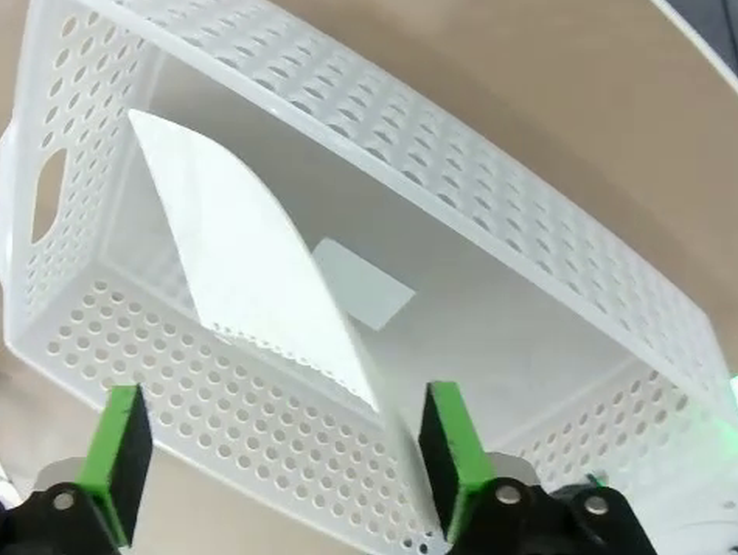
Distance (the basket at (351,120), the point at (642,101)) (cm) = 11.0
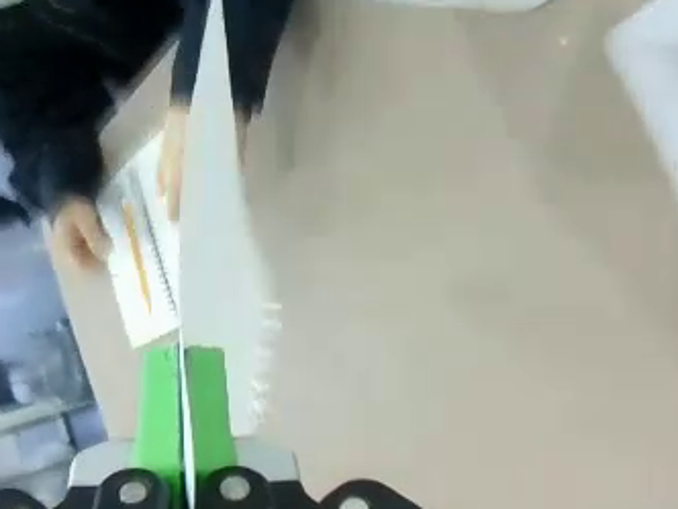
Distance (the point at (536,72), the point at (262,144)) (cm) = 29.8
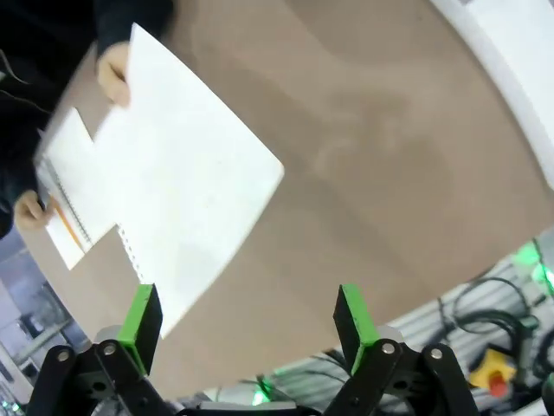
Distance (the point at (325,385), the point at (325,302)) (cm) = 35.8
